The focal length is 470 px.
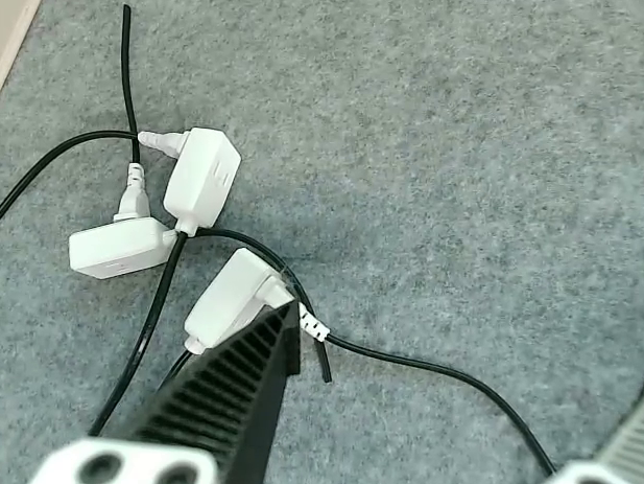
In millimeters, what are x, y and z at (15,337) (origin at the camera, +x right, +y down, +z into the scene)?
(-180, 56, 277)

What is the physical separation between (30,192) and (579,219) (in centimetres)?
31.6

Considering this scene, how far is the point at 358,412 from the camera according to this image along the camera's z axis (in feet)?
0.73

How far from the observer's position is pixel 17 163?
0.31 m

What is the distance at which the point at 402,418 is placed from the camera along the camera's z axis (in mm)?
217

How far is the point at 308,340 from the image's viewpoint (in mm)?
237

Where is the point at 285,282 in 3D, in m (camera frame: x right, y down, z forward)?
(-0.019, 0.021, 0.242)

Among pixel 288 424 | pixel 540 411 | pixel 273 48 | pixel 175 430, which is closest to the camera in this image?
pixel 175 430

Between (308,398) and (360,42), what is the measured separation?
0.650 ft

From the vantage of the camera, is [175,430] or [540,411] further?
[540,411]

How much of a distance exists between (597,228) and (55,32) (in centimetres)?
36.2

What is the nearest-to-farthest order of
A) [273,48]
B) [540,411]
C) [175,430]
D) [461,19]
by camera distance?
[175,430] < [540,411] < [461,19] < [273,48]

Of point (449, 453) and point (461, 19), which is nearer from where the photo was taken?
point (449, 453)

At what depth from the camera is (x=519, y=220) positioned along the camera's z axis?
0.744 ft

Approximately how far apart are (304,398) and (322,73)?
7.07 inches

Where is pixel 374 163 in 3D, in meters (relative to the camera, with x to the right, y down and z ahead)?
(0.028, -0.042, 0.252)

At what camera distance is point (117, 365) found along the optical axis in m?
0.26

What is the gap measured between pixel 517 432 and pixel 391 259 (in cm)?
9.4

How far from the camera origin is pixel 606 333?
20.7cm

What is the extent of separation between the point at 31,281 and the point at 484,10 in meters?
0.30

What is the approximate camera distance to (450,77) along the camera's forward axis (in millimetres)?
254

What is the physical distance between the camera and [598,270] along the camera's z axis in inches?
8.42
